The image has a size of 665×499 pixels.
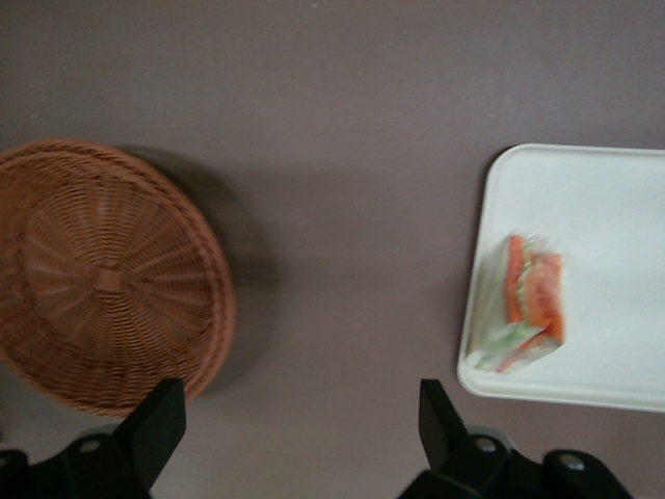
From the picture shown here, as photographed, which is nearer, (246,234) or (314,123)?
(314,123)

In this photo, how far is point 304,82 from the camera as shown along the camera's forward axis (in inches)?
14.65

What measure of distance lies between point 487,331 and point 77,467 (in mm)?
385

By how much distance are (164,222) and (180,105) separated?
11.7 cm

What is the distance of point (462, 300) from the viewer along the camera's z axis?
0.418 metres

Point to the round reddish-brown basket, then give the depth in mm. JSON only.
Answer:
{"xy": [105, 281], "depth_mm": 440}

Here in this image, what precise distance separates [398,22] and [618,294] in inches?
13.26

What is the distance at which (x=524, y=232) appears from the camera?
39.1 cm

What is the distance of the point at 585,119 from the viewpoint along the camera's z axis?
0.359 meters

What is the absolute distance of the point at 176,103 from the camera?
38.8 centimetres

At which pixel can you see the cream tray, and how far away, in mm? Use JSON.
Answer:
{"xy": [613, 208], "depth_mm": 377}

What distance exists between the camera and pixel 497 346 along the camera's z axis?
42.0cm

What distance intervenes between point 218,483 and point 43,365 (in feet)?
0.845

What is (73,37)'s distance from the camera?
14.93 inches

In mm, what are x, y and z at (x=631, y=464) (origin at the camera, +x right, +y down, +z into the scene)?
(335, 237, 455)

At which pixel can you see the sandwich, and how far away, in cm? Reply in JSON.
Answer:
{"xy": [520, 307], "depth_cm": 35.5}

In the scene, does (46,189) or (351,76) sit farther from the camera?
(46,189)

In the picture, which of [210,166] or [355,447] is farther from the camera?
[355,447]

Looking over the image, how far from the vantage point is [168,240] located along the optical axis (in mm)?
418

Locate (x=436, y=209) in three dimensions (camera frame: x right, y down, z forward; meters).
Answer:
(0.099, -0.044, 0.394)
